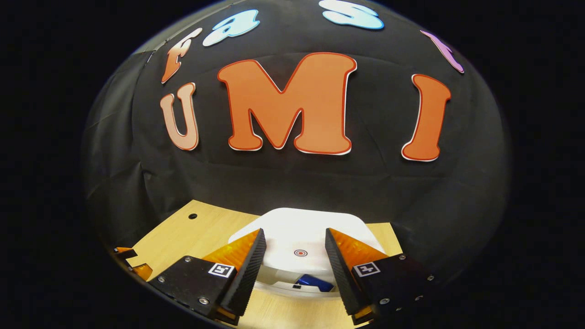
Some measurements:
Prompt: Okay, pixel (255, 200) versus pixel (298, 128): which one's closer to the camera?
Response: Pixel (298, 128)

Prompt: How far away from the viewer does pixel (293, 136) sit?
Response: Approx. 35 centimeters

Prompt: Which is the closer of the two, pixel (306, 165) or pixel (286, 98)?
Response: Pixel (286, 98)

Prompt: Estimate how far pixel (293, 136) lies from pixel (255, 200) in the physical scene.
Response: Approx. 32 centimeters

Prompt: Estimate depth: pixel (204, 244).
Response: Approx. 41 centimeters

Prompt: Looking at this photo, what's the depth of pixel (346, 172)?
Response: Approx. 39 centimeters

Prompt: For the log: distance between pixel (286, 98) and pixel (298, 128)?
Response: Approx. 9 centimeters

